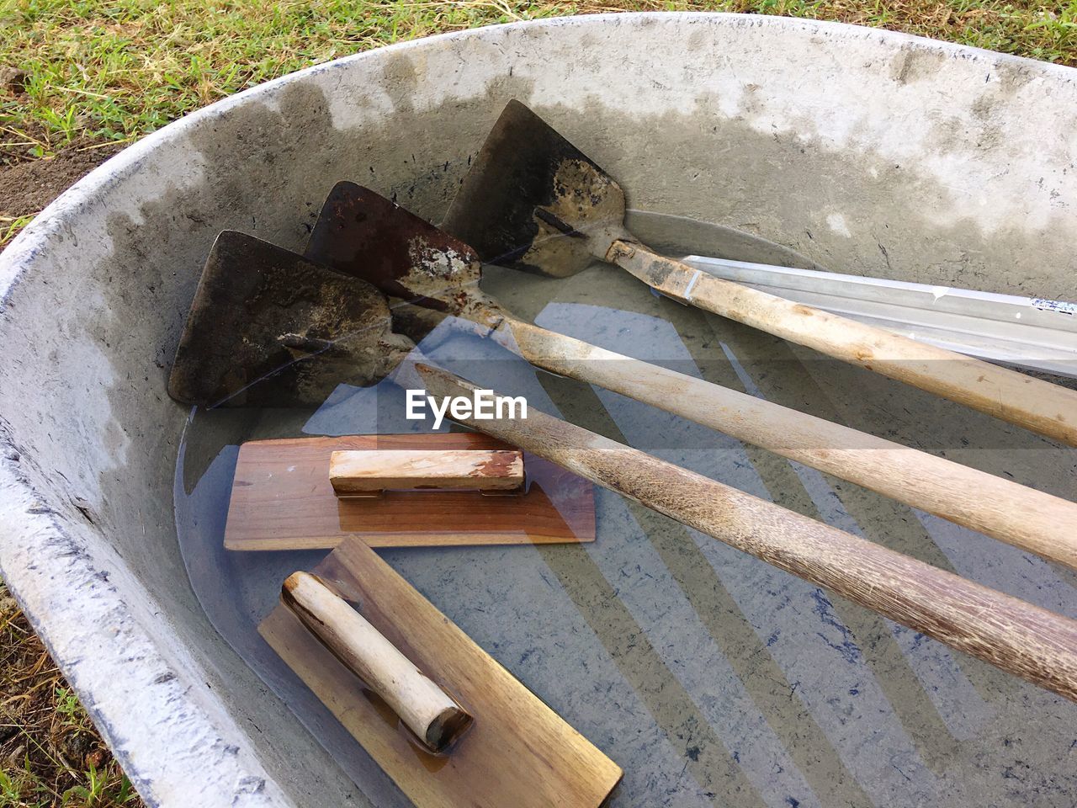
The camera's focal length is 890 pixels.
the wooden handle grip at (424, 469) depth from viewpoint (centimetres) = 62.9
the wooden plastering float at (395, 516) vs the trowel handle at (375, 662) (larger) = wooden plastering float
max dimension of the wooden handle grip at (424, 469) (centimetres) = 13.6
